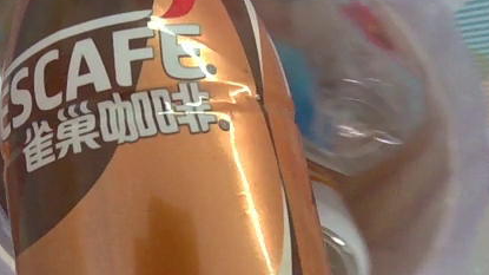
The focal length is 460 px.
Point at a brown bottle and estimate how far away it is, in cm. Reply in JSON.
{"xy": [140, 174], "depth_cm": 6.6}
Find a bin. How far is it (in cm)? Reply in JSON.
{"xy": [441, 150], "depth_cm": 24.9}
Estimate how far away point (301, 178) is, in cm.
7.8
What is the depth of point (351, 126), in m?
0.271
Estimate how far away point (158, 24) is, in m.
0.074
